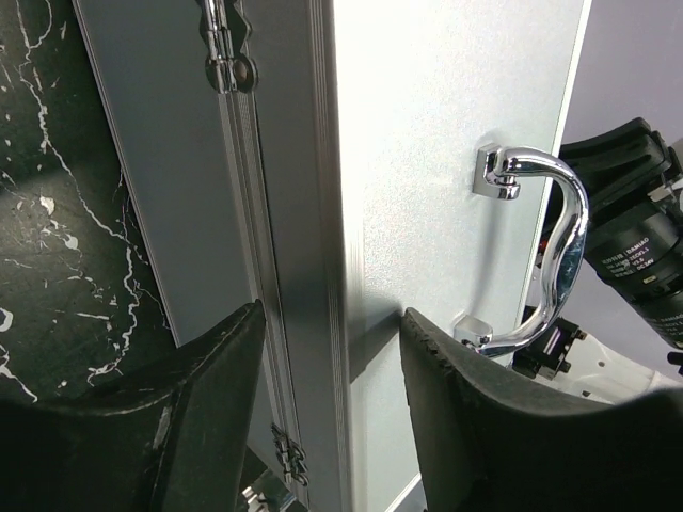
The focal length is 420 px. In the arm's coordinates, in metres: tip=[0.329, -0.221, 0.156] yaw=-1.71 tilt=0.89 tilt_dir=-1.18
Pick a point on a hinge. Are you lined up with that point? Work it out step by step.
Hinge: pixel (290, 453)
Where the gripper would land if lowered straight down: (328, 312)
Offset right in the image ~ -0.010 m
Offset up in the image ~ -0.079 m
Image right, in the arm's axes = (cos(yaw), sin(yaw)) = (cos(-1.71), sin(-1.71)) = (-0.139, -0.990)
Image up, in the arm's axes = (-sin(yaw), cos(yaw)) = (0.990, -0.139)
Move = offset right * image right + offset up * image up = -0.010 * (-0.139, -0.990) + (-0.079) * (0.990, -0.139) = (-0.077, 0.021) m
Target = tip + move = (0.329, -0.221) + (-0.077, 0.021) = (0.252, -0.200) m
Distance to move = sqrt((-0.077)**2 + 0.021**2) = 0.080 m
Lined up (within 0.02 m)? 0.080 >= 0.02, so no
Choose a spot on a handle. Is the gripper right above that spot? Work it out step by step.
Handle: pixel (502, 165)
Where the gripper would land if lowered straight down: (328, 312)
Offset right in the image ~ 0.053 m
Offset up in the image ~ 0.049 m
Image right, in the arm's axes = (cos(yaw), sin(yaw)) = (cos(-1.71), sin(-1.71)) = (-0.139, -0.990)
Image up, in the arm's axes = (-sin(yaw), cos(yaw)) = (0.990, -0.139)
Move = offset right * image right + offset up * image up = 0.053 * (-0.139, -0.990) + 0.049 * (0.990, -0.139) = (0.041, -0.059) m
Target = tip + move = (0.329, -0.221) + (0.041, -0.059) = (0.370, -0.280) m
Distance to move = sqrt(0.041**2 + (-0.059)**2) = 0.072 m
Lined up (within 0.02 m)? 0.072 >= 0.02, so no
